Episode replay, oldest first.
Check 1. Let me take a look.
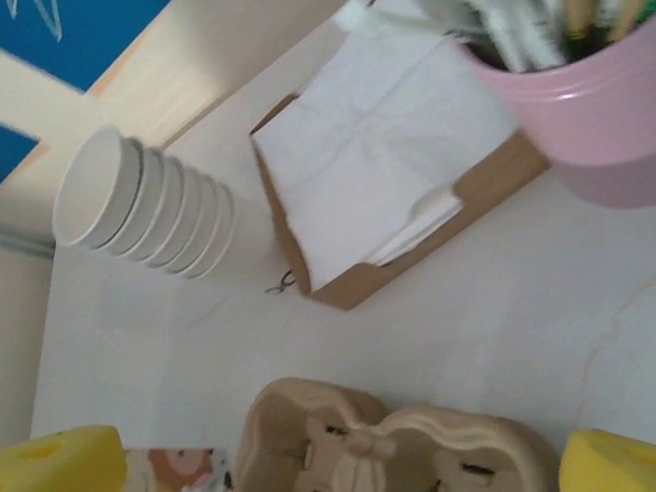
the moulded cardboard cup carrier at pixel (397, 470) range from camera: 28.9 cm
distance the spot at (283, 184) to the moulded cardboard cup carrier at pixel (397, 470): 27.7 cm
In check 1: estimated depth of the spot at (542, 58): 20.7 cm
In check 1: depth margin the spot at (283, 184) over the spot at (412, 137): 7.9 cm
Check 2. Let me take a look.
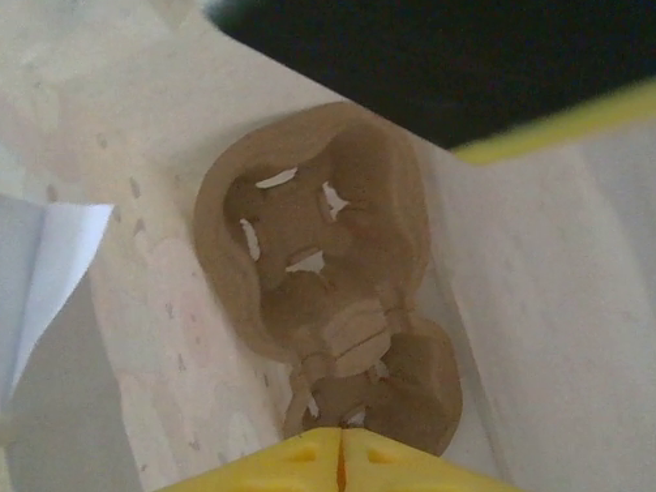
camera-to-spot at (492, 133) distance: 6.3 cm
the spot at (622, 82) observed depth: 5.2 cm
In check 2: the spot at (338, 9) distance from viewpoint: 5.5 cm
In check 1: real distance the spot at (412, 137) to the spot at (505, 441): 23.6 cm
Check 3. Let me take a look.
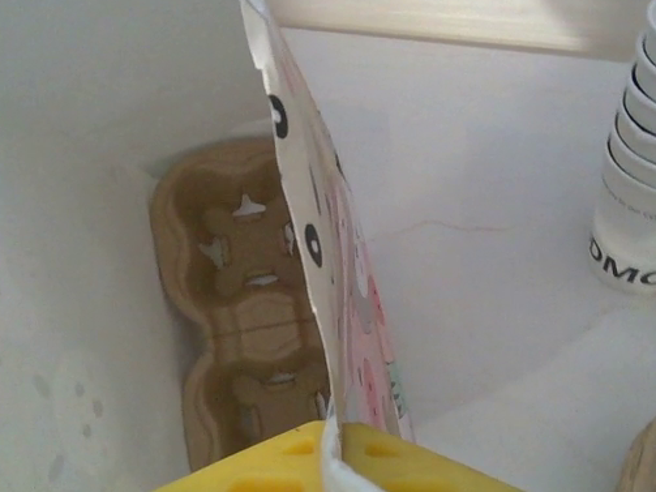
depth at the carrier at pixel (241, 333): 27.7 cm
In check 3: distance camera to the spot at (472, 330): 37.7 cm
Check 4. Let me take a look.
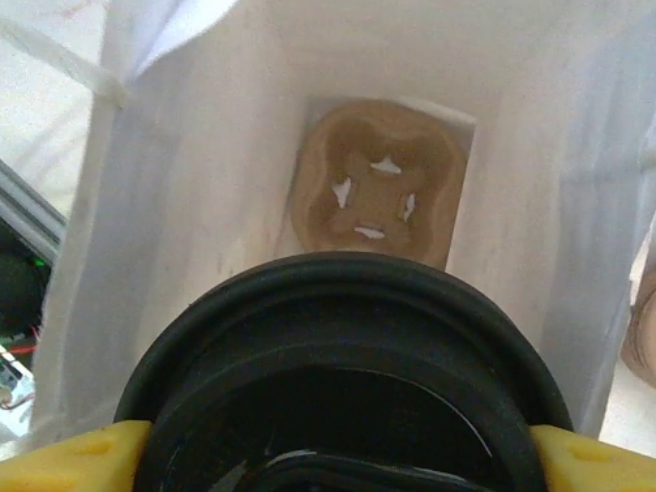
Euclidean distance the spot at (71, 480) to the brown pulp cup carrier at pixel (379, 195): 29.2 cm
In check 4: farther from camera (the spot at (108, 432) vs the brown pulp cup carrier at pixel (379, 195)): the brown pulp cup carrier at pixel (379, 195)
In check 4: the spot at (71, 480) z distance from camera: 7.0 cm
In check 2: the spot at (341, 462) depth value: 7.5 cm
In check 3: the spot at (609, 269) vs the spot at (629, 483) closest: the spot at (629, 483)
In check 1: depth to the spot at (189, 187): 38.0 cm
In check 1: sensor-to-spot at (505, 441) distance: 25.1 cm
